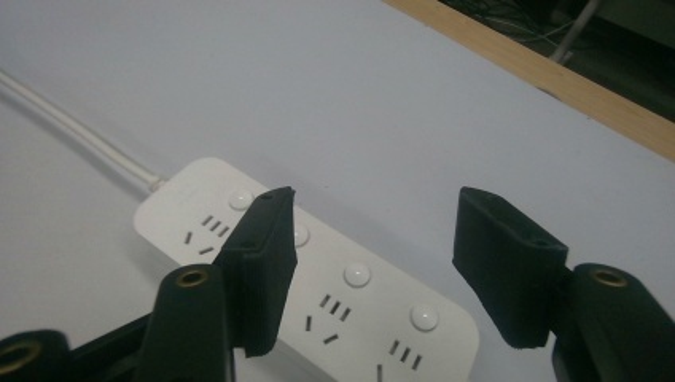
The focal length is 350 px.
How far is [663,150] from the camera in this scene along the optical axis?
0.321 metres

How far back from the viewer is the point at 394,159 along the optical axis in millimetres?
278

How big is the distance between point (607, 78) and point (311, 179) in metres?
1.716

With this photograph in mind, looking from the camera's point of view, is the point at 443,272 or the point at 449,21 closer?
the point at 443,272

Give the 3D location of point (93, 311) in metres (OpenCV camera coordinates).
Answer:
(-0.139, 0.068, 0.196)

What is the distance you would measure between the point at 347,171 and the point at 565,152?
197 millimetres

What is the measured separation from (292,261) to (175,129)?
0.225m

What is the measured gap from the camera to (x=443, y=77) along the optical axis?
34.1 centimetres

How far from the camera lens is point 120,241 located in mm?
220

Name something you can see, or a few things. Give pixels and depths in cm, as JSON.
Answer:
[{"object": "strip", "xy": [374, 319], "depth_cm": 17.7}]

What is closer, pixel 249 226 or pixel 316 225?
pixel 249 226

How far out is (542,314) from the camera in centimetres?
7.4

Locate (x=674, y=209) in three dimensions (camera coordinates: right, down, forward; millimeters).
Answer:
(272, 14, 277)

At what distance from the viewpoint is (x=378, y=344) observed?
0.170 m

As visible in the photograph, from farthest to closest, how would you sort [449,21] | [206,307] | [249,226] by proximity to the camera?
[449,21] > [249,226] > [206,307]

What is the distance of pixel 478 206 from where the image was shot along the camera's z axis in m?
0.088

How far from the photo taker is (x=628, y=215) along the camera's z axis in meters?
0.270

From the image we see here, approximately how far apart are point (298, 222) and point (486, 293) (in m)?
0.134
